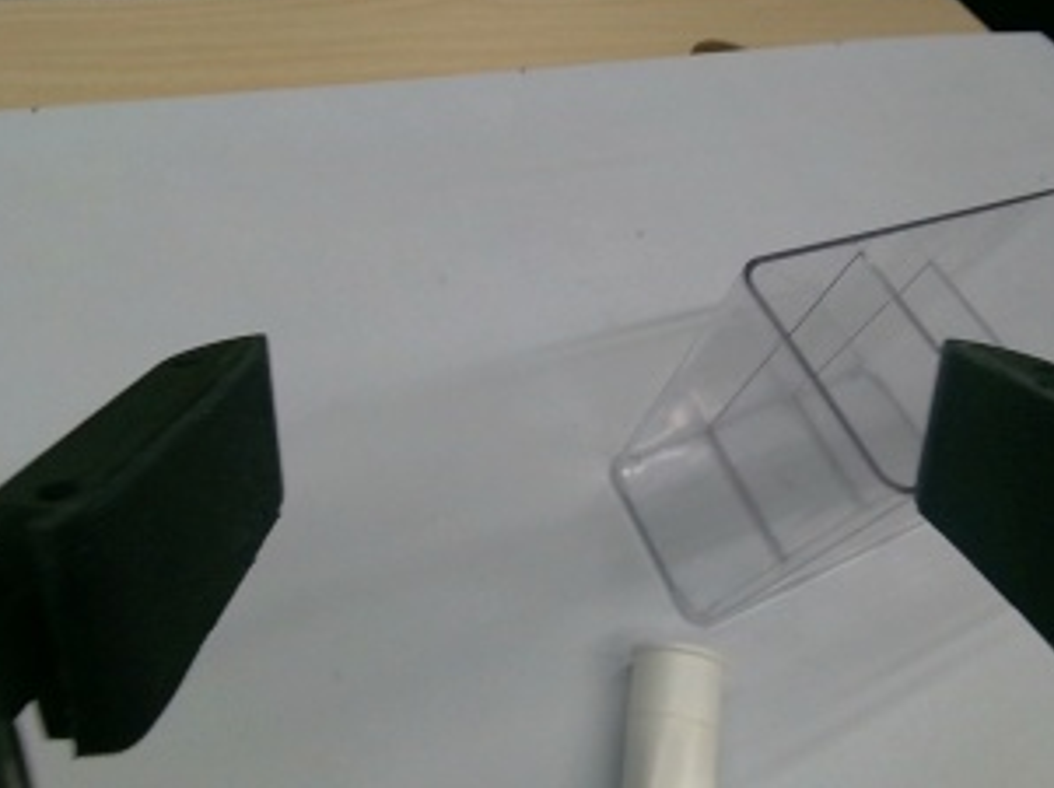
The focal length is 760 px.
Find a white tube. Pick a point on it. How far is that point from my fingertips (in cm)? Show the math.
Where the fingertips would meet: at (617, 381), depth ≈ 11.2 cm
White tube: at (670, 747), depth ≈ 20.2 cm
Ahead = object depth - fingertip depth = 20.2 - 11.2 = 9.0 cm
Right of the fingertips ≈ 2.2 cm
Down from the fingertips ≈ 9.9 cm
Straight-line distance = √(ahead² + right² + down²) = √(9.0² + 2.2² + 9.9²) = 13.6 cm
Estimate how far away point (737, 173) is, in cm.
35.1
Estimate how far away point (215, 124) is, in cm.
29.4
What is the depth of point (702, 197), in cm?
33.7
